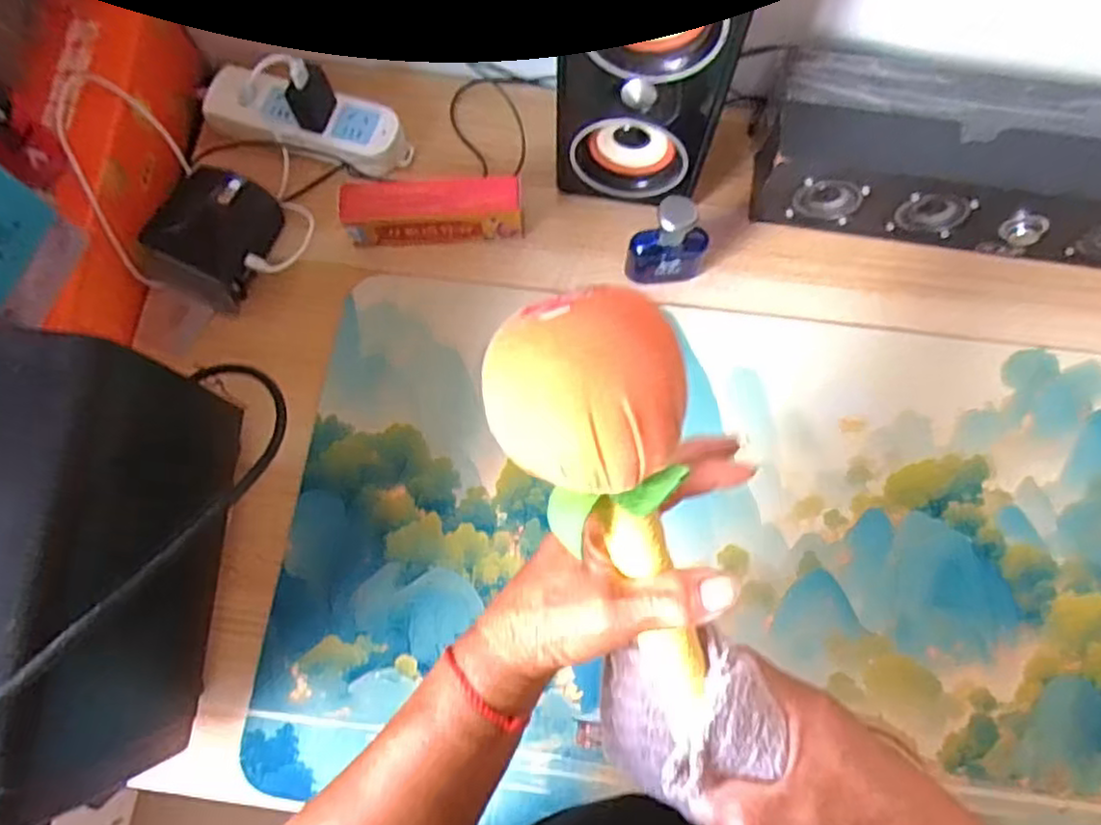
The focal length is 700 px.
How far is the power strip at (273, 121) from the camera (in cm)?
59.0
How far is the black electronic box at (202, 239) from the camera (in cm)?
55.3
